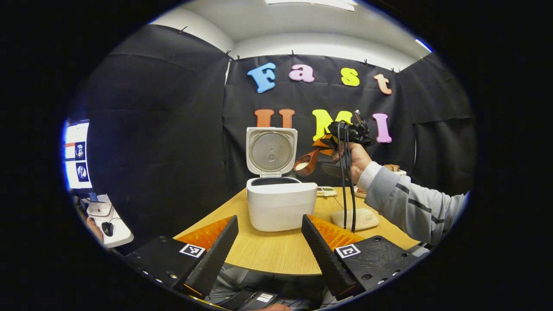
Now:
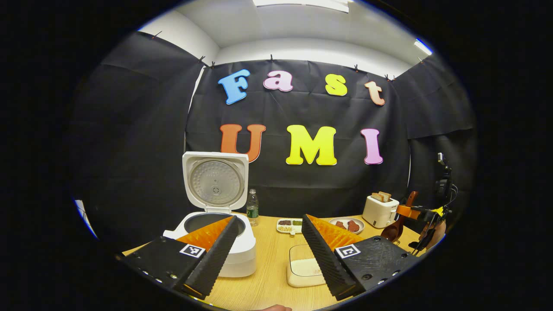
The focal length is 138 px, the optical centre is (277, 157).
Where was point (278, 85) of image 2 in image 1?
[302, 77]
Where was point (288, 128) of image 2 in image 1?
[313, 112]
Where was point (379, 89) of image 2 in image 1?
[386, 80]
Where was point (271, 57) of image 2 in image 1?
[292, 52]
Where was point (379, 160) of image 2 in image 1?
[389, 139]
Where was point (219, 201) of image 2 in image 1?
[273, 167]
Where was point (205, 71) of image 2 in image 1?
[232, 64]
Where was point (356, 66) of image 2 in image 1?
[365, 61]
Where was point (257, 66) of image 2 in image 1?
[281, 60]
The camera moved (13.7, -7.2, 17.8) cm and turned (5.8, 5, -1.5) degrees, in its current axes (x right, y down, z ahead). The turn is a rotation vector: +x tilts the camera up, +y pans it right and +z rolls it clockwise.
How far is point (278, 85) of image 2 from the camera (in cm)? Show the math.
Match in image 1: (302, 77)
Lens distortion: too large to triangulate
Depth by eye ≈ 91.7 cm
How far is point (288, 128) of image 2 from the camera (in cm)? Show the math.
Match in image 1: (313, 112)
Lens distortion: too large to triangulate
Depth by eye ≈ 89.5 cm
